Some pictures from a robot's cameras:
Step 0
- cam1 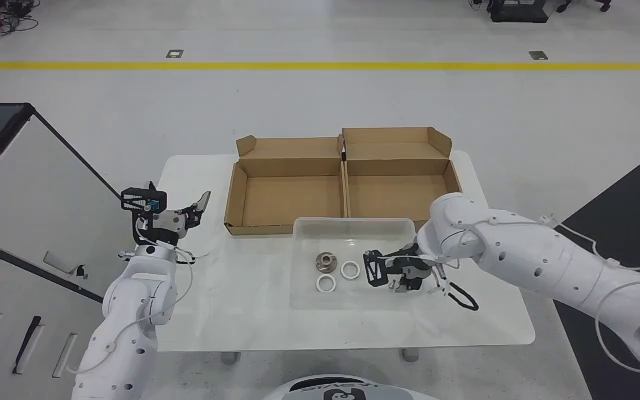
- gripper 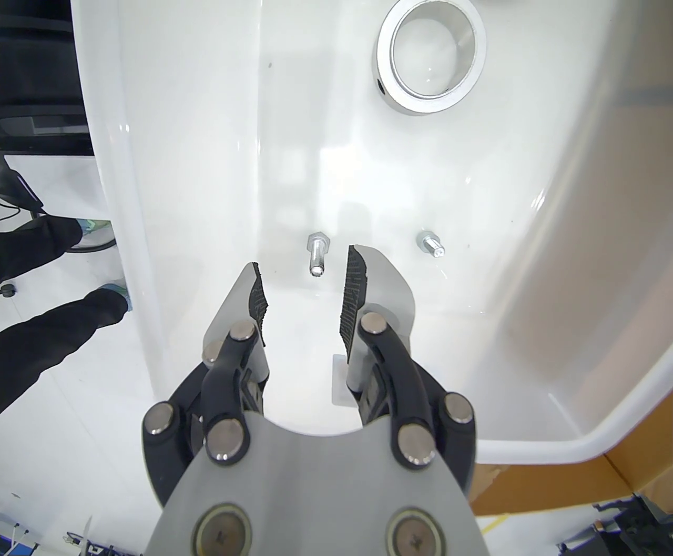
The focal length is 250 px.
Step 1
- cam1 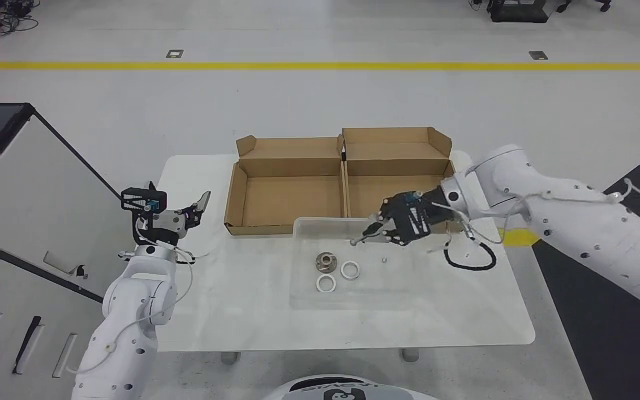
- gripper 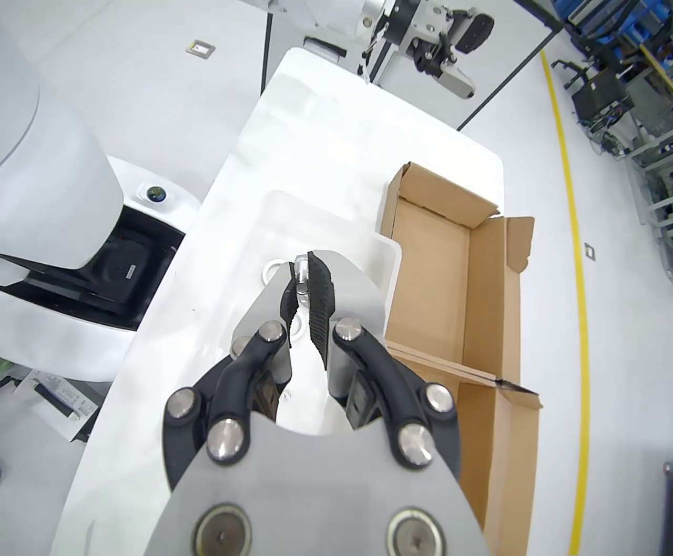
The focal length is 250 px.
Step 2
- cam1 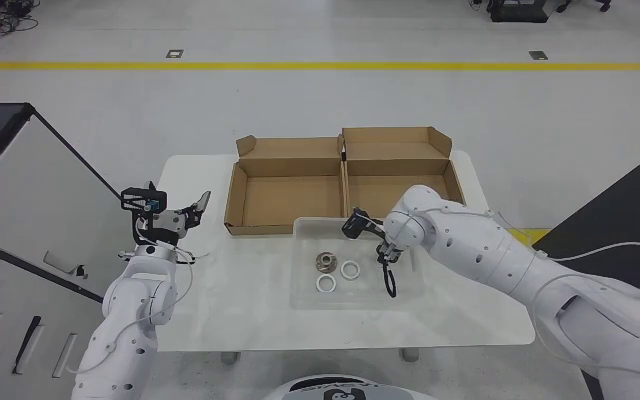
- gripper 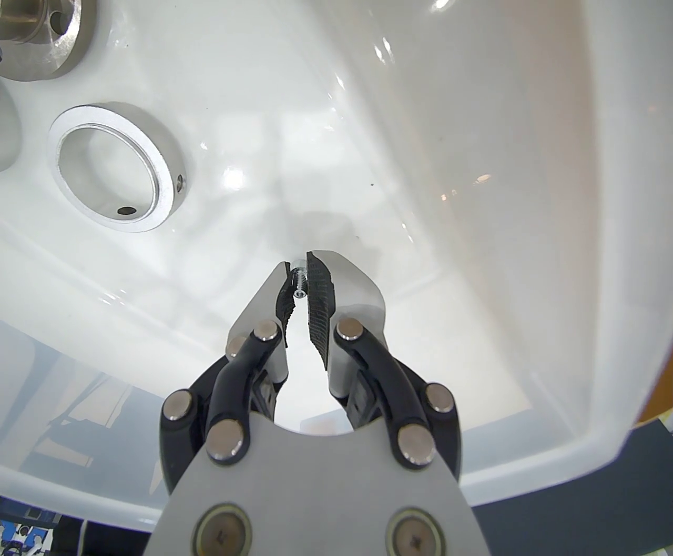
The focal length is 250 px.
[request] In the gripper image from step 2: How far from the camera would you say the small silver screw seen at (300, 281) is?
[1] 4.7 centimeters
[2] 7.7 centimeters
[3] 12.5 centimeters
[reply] 3
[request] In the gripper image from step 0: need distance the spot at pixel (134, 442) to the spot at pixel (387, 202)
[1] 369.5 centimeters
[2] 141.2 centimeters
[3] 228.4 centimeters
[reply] 3
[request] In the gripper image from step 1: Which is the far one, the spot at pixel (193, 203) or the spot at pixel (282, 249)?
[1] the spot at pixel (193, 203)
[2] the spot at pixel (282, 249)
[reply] 1
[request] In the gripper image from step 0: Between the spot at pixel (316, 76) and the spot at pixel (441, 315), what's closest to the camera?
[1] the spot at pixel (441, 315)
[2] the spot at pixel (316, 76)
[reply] 2
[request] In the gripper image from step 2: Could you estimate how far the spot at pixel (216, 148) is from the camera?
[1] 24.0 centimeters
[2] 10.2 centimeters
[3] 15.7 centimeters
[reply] 2
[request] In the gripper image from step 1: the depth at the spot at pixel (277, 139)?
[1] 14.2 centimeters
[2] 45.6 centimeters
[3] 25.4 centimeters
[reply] 2
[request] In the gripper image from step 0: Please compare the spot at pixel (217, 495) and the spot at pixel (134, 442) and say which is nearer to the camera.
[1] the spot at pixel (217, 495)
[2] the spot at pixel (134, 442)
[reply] 1
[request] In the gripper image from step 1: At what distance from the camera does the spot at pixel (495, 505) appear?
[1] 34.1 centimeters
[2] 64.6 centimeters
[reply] 1
